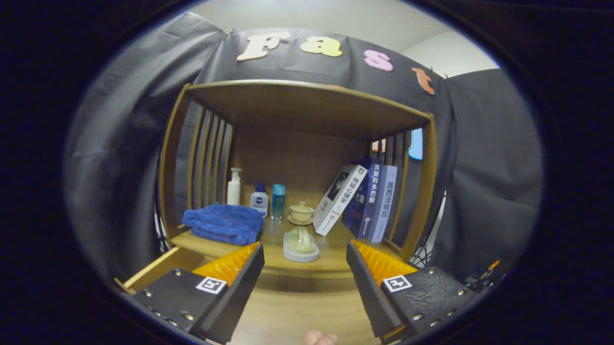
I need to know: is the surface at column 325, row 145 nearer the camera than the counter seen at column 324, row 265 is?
No
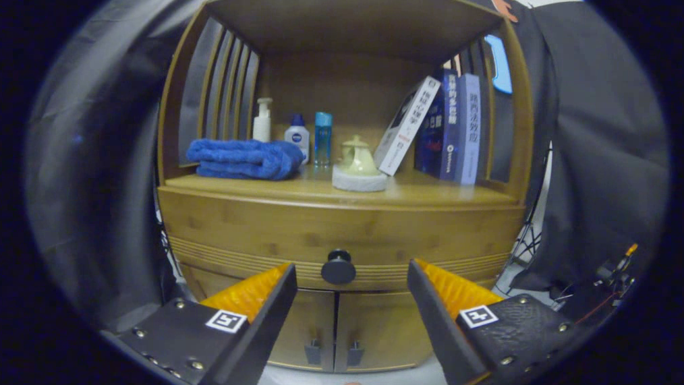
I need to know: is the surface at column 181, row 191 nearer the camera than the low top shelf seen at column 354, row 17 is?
Yes
